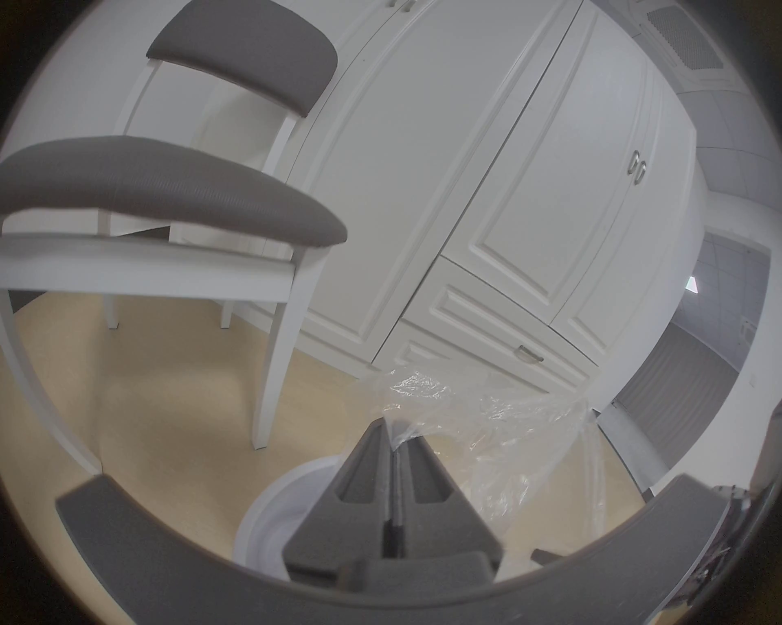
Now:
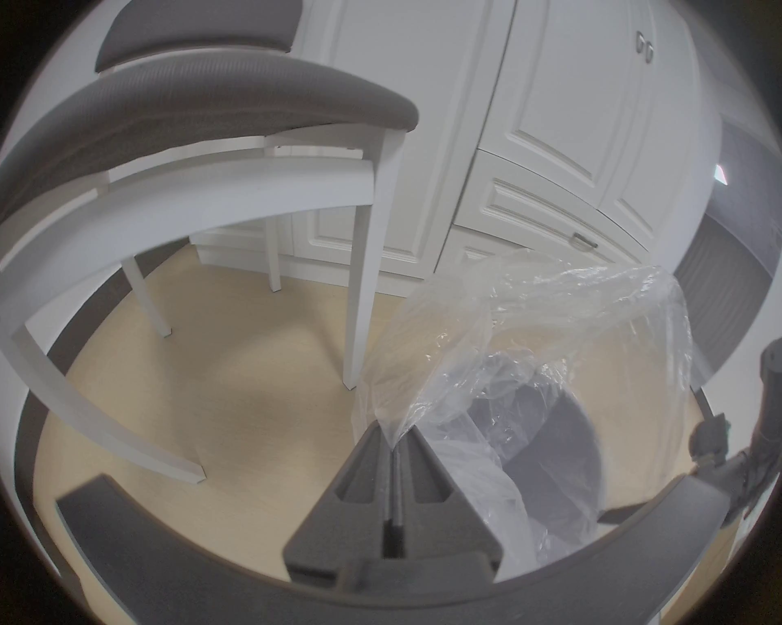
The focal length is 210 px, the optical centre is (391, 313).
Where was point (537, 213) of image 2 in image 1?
[485, 323]
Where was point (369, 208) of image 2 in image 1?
[284, 305]
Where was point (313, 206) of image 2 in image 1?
[228, 298]
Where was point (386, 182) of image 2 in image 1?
[304, 288]
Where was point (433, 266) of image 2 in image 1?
[376, 351]
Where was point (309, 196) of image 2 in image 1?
[226, 289]
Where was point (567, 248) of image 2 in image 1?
[511, 358]
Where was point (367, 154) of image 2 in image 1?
[294, 258]
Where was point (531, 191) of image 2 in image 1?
[482, 301]
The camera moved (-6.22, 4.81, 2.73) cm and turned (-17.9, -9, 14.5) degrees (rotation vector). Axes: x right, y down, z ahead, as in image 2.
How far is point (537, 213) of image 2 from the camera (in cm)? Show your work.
Same point in image 1: (485, 323)
Lens distortion: too large to triangulate
Estimated depth ≈ 43.2 cm
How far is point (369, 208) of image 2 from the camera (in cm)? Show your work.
Same point in image 1: (284, 305)
Lens distortion: too large to triangulate
Estimated depth ≈ 17.9 cm
